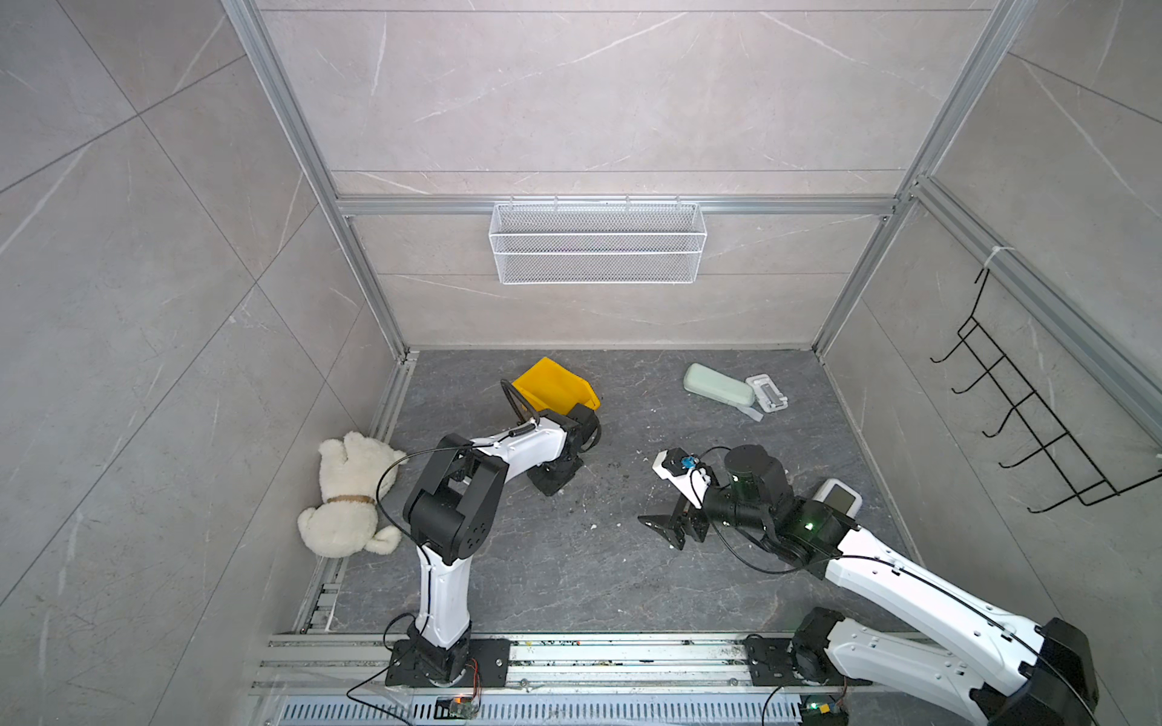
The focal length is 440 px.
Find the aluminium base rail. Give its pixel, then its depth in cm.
(312, 680), 73.6 cm
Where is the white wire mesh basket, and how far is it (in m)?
(523, 250), 0.958 m
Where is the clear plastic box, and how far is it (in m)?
(770, 397), 1.110 m
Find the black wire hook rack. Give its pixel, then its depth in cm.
(1086, 486), 59.4 cm
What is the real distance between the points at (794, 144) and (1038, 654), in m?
0.855
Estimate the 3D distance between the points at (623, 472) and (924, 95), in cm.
91.8
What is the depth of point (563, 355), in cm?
122.0
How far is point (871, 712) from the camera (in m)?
0.710
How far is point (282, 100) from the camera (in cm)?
77.6
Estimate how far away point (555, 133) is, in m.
0.839
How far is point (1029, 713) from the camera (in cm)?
39.7
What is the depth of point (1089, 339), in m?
0.585
